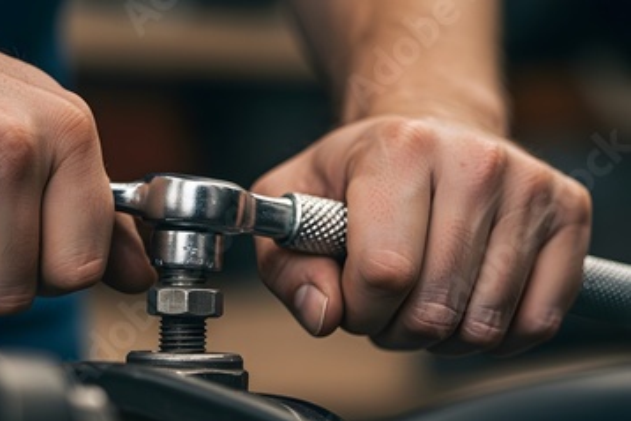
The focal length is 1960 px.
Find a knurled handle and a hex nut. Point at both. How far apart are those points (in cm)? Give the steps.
Knurled handle: pixel (318, 226), depth ≈ 64.2 cm
Hex nut: pixel (185, 302), depth ≈ 59.1 cm
Offset in the image plane ≈ 4.9 cm
Depth offset = 64.2 − 59.1 = 5.1 cm
Straight-line distance = √(offset in the image plane² + depth offset²) = √(4.9² + 5.1²) = 7.1 cm
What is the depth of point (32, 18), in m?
0.807
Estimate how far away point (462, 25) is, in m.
0.832
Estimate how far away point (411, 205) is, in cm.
65.4
